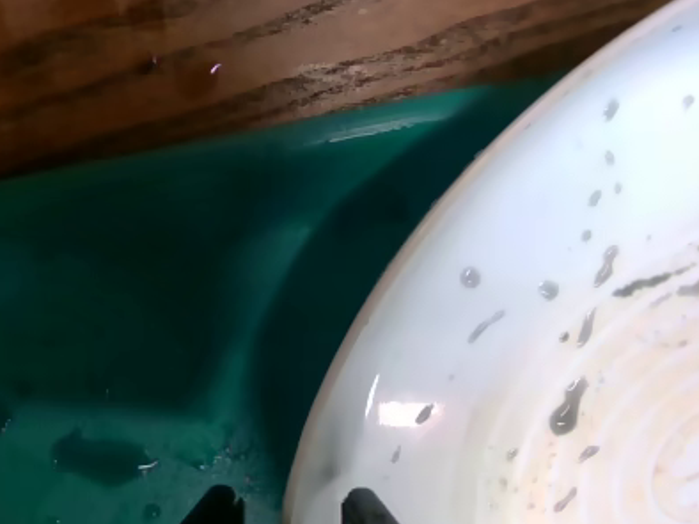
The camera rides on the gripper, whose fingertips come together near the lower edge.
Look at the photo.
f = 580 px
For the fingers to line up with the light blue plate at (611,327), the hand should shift 59 mm to the right.
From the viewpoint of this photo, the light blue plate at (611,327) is 104 mm away.
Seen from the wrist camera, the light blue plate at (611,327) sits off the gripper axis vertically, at 24 mm up.
